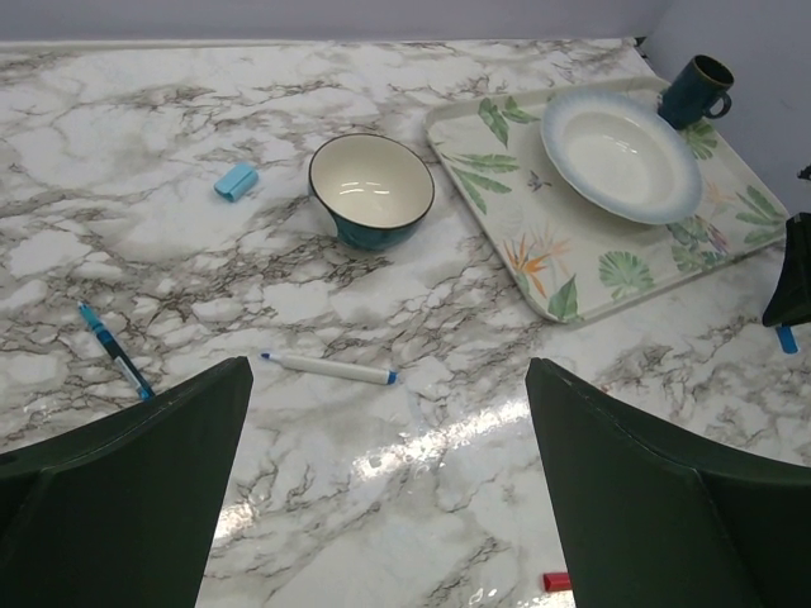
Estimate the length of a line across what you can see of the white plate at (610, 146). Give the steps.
Physical size ≈ 20.6 cm
Edges: (545, 113), (700, 199)
Apparent size = √((700 − 545)² + (199 − 113)²) = 177 px
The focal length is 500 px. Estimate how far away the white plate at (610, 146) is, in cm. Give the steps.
Depth = focal length × physical size / apparent size = 500 × 20.6 / 177 = 58.2 cm
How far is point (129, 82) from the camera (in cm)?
51.2
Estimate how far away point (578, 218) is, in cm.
56.6
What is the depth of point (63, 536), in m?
0.071
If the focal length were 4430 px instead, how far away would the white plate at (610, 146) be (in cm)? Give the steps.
Depth = focal length × physical size / apparent size = 4430 × 20.6 / 177 = 515.6 cm
